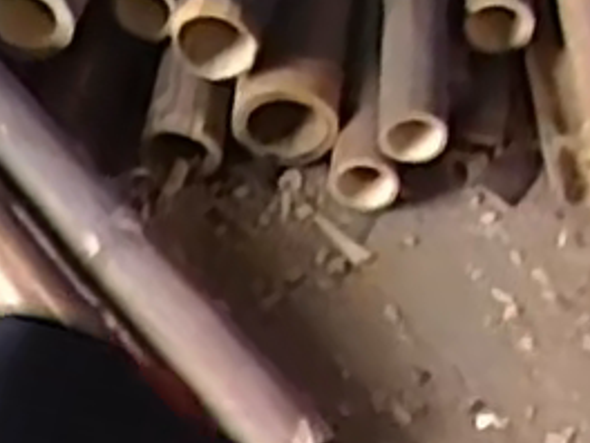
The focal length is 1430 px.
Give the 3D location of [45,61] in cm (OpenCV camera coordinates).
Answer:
(-18.0, -11.5, 103.2)

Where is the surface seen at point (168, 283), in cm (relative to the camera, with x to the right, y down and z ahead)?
(-7.7, 3.7, 87.5)

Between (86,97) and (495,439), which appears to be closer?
(495,439)

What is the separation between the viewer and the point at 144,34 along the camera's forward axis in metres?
1.06

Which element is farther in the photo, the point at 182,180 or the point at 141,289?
the point at 182,180

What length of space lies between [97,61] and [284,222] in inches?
7.37

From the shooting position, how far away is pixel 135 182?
1035 millimetres

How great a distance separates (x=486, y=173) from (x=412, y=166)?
0.188 ft

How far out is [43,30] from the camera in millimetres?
1012

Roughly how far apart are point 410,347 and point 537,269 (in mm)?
111

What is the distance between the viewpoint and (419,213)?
101.2 centimetres

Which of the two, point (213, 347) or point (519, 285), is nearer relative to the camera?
point (213, 347)

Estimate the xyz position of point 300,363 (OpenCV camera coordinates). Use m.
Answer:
(0.004, 0.091, 0.931)

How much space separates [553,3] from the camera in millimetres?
1057

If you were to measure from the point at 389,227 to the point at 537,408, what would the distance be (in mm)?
168

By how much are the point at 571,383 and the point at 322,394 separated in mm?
158

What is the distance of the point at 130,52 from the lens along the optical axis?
106.5 centimetres

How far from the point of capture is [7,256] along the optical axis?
0.87 metres

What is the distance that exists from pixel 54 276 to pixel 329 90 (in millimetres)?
242

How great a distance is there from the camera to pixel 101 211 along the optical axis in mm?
899

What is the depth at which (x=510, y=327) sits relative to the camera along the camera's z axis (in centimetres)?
95.0
